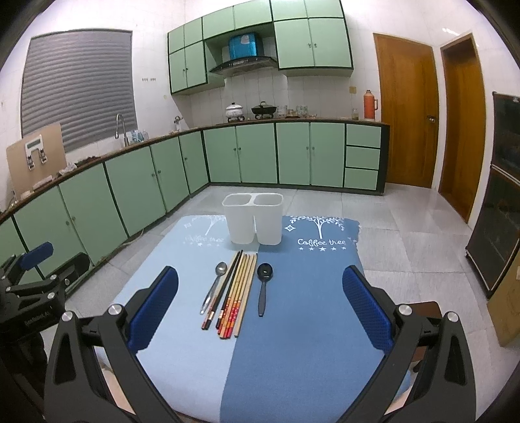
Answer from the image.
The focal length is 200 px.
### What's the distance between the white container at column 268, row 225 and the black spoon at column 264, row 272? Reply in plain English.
Between the white container at column 268, row 225 and the black spoon at column 264, row 272, the distance is 12.6 centimeters.

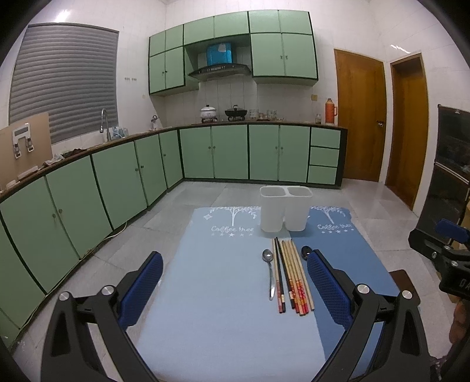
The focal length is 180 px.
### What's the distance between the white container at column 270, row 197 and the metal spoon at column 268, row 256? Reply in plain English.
Between the white container at column 270, row 197 and the metal spoon at column 268, row 256, the distance is 15.8 centimeters.

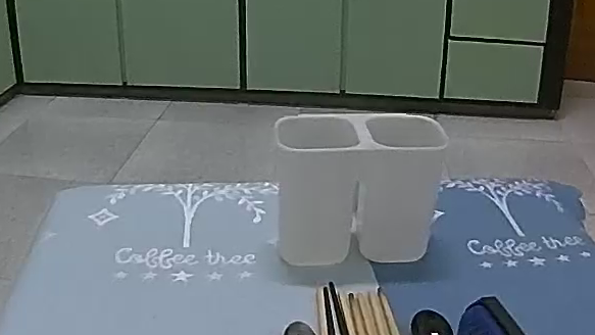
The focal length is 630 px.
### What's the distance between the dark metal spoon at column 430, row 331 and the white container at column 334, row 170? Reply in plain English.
Between the dark metal spoon at column 430, row 331 and the white container at column 334, row 170, the distance is 15.7 centimeters.

